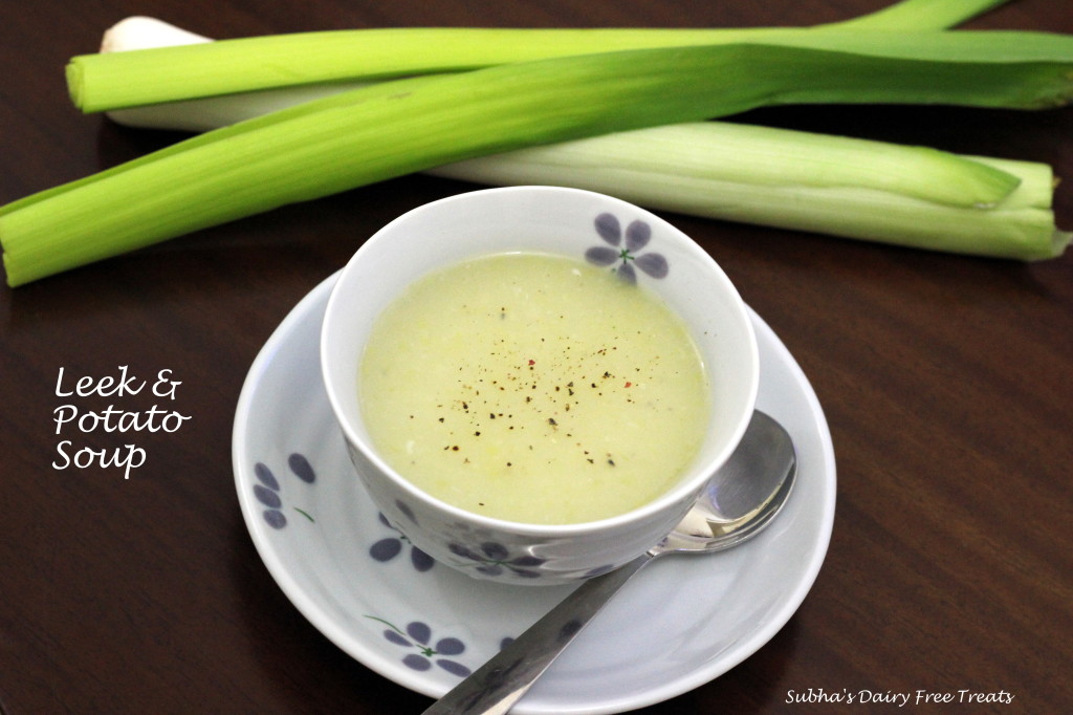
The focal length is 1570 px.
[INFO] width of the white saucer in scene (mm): 150
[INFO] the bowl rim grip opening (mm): 103
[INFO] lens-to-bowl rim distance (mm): 362
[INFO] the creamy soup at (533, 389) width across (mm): 94
